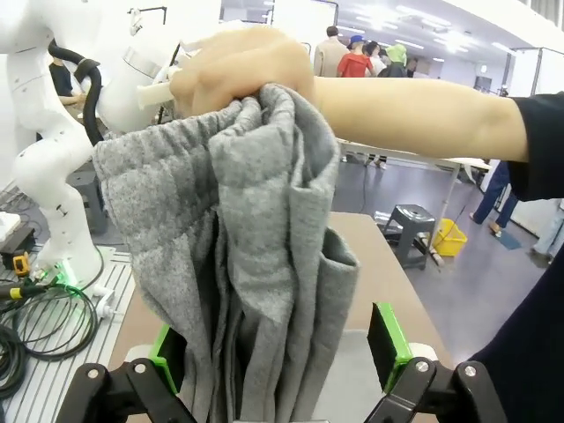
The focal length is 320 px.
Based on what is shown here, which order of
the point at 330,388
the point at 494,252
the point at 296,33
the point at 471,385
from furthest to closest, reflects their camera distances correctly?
the point at 296,33 > the point at 494,252 > the point at 330,388 > the point at 471,385

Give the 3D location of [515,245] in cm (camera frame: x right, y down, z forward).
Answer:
(233.9, 25.0, 258.9)

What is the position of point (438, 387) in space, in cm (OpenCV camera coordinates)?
(5.4, 5.8, 9.0)

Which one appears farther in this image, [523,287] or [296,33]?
[296,33]

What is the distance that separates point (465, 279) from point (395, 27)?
515.7 cm

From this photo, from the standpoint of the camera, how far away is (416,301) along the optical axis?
62.4cm

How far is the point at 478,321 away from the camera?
169.3 centimetres

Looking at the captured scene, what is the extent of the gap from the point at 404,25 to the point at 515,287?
522.7 centimetres

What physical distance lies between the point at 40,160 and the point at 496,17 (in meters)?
4.602

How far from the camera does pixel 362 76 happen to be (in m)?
3.502

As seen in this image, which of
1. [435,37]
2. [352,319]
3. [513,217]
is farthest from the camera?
[435,37]

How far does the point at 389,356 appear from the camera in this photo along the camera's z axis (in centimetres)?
11.6

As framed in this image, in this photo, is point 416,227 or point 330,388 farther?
point 416,227

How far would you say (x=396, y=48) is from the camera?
3.306 m

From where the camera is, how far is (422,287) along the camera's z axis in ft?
6.511

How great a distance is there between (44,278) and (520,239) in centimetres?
373.6

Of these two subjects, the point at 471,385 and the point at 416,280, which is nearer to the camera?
the point at 471,385

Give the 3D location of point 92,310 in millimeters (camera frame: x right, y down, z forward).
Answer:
(-457, 216, 647)

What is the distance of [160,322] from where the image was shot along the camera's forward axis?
19.63 inches

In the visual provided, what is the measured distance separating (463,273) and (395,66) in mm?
2546

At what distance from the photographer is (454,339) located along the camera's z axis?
1564mm

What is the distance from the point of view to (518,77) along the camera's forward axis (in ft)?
9.739

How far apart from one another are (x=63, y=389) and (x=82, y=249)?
0.369 m
